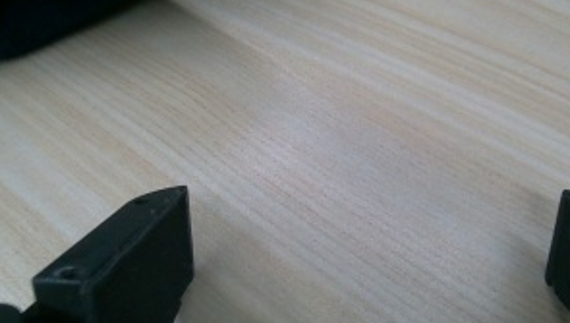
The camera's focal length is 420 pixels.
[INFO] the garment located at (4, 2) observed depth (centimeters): 14.1
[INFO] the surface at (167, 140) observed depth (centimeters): 12.4
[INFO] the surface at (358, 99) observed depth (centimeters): 12.6
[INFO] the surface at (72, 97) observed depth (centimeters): 13.5
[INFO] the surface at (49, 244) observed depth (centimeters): 11.0
